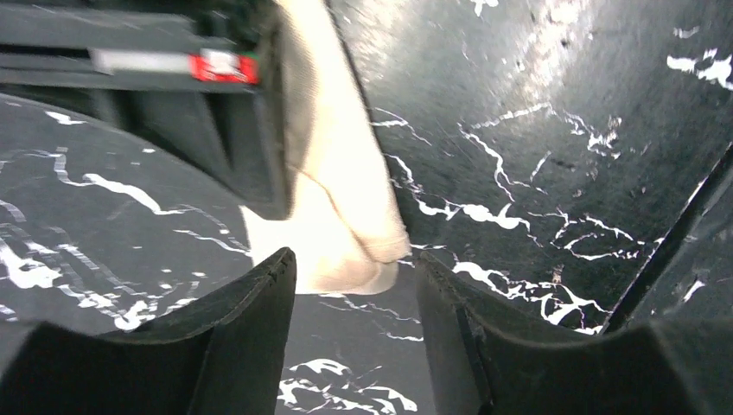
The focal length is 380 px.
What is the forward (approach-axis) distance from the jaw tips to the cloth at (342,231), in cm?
Approximately 3 centimeters.
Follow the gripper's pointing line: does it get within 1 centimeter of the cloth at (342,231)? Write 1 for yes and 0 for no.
0
